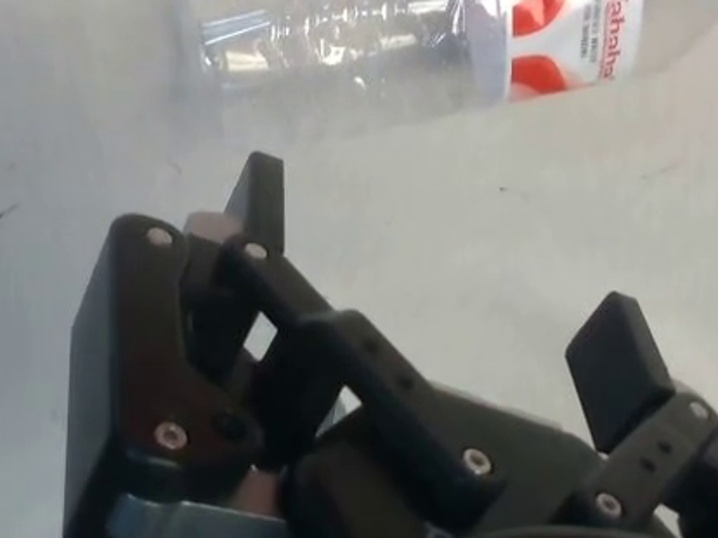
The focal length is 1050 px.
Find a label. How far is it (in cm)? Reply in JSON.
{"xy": [574, 16], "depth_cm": 36.6}
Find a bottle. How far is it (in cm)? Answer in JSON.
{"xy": [300, 51], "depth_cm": 36.8}
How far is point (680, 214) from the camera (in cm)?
51.3
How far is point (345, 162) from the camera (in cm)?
46.7
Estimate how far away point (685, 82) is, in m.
0.461
